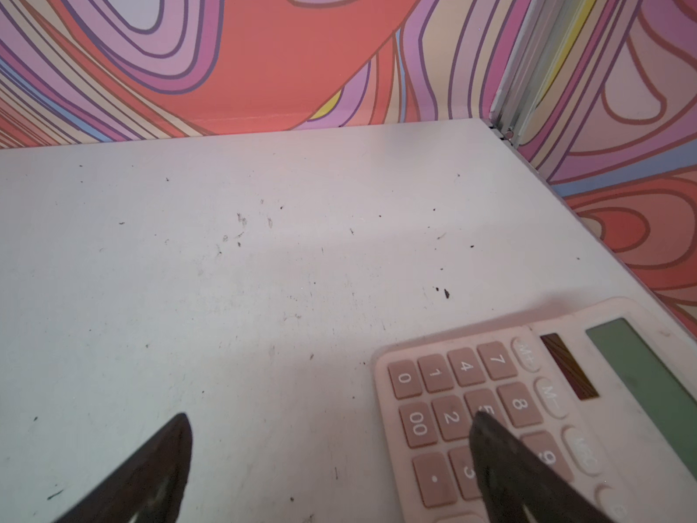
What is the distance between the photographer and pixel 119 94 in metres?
0.35

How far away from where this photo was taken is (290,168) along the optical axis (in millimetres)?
322

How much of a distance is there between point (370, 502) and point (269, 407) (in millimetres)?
69

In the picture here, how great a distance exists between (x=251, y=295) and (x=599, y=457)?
0.21 m

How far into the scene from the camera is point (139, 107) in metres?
0.36

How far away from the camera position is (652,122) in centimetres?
28.3

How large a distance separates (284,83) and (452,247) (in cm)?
28.8

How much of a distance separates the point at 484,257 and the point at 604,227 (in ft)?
0.60

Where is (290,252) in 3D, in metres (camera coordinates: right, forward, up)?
(-0.050, 0.245, 0.007)

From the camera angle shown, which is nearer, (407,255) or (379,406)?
(379,406)

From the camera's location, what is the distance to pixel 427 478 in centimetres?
14.0

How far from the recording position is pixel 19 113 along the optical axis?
342 millimetres

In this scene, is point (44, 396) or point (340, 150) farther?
point (340, 150)

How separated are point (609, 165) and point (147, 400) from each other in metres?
0.45

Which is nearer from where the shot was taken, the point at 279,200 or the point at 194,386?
the point at 194,386

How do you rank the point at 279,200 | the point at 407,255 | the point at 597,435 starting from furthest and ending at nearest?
the point at 279,200
the point at 407,255
the point at 597,435

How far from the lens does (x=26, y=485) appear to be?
13.8cm

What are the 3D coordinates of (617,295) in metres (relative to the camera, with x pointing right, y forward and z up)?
(0.196, 0.230, -0.023)

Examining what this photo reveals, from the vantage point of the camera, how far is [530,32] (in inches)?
14.53

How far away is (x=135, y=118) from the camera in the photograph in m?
0.37

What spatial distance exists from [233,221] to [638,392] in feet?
0.95

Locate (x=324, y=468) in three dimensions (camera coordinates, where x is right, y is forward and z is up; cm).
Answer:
(-1.3, 15.3, -10.1)

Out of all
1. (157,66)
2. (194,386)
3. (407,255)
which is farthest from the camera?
(157,66)
